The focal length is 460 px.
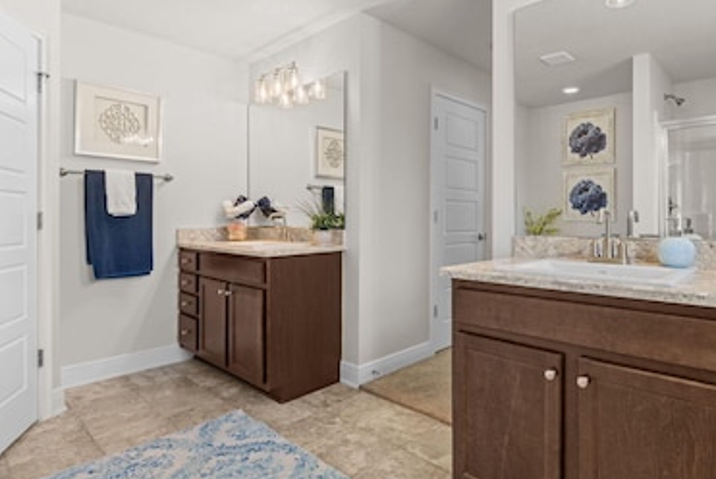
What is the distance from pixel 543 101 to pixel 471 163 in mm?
1753

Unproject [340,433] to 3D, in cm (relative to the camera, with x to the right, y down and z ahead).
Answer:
(-5, 97, 245)

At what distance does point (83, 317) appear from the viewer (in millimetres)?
3467

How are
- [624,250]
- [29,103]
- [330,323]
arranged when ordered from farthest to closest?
[330,323]
[29,103]
[624,250]

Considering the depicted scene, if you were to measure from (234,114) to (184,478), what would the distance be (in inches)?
110

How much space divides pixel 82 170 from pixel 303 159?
1.42 metres

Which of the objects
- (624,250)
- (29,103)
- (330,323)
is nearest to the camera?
(624,250)

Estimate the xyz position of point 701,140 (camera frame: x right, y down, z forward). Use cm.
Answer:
(127, -37, 149)

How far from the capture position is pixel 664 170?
159 cm

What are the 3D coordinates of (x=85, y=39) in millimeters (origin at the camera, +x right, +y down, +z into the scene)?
(-1766, -1364, 3373)

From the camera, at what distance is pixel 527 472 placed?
4.91 feet

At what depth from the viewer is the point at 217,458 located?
7.50ft

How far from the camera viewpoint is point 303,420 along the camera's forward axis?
2.65m

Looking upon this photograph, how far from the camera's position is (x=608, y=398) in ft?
4.14

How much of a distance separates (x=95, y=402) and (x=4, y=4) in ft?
7.23

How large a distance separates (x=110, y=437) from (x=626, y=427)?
7.91ft

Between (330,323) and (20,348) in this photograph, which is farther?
(330,323)

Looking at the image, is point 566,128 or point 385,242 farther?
point 385,242

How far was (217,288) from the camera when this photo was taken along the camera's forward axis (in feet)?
10.8

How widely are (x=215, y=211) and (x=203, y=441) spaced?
6.49 feet

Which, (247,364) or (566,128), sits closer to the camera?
(566,128)

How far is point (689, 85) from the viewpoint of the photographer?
58.6 inches

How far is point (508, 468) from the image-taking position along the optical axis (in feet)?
5.11
